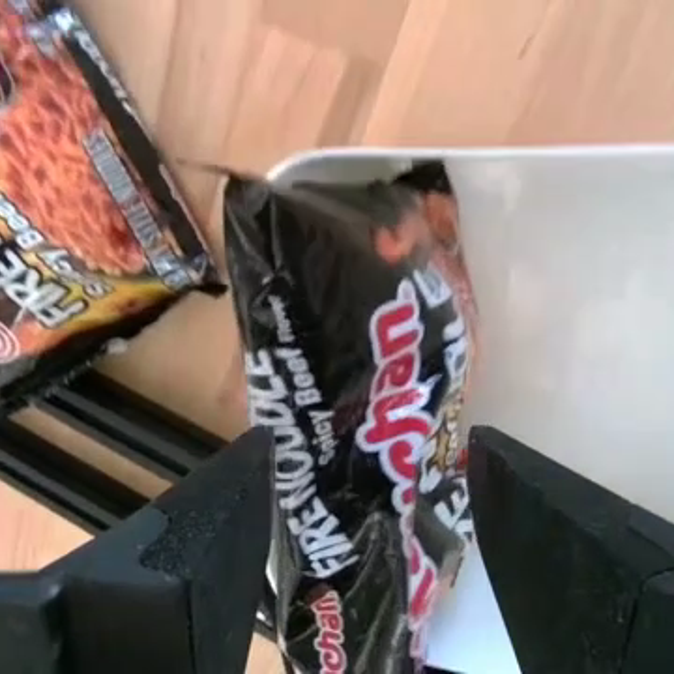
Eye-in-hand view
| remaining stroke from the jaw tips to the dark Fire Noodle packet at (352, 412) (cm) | 1.2 |
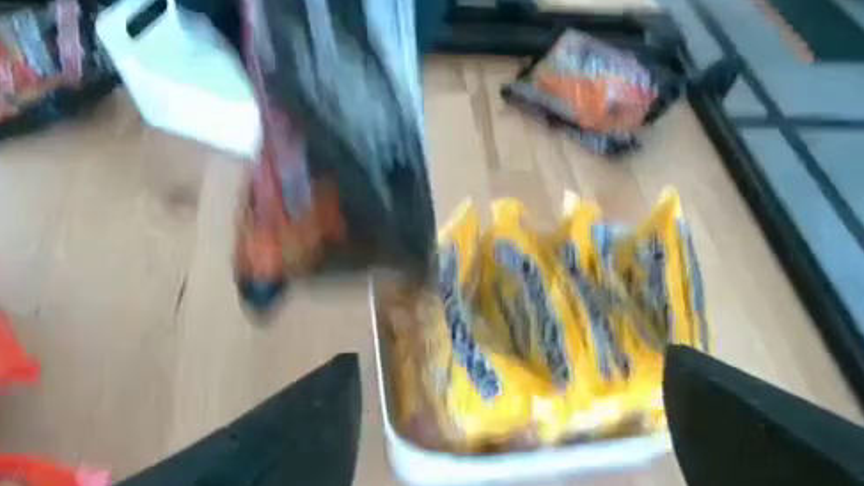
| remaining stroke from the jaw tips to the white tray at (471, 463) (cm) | 15.1 |
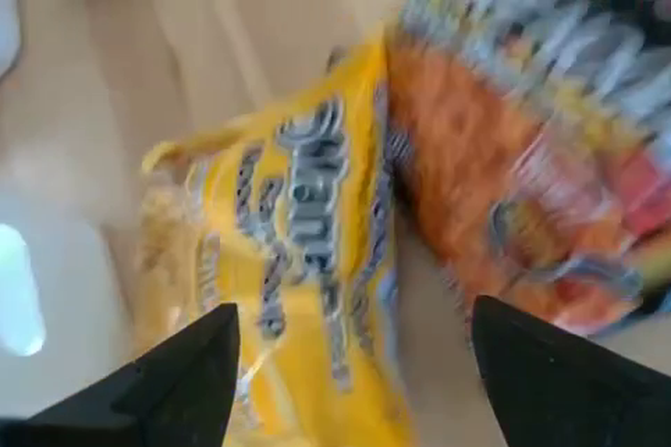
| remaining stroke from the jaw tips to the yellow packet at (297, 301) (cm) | 2.4 |
